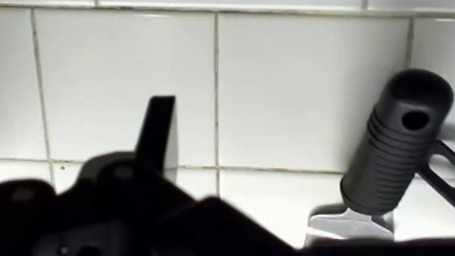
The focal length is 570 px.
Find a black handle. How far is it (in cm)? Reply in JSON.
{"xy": [414, 105], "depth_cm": 28.4}
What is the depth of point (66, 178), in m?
0.383
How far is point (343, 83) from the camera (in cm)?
34.3
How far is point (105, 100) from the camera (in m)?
0.361
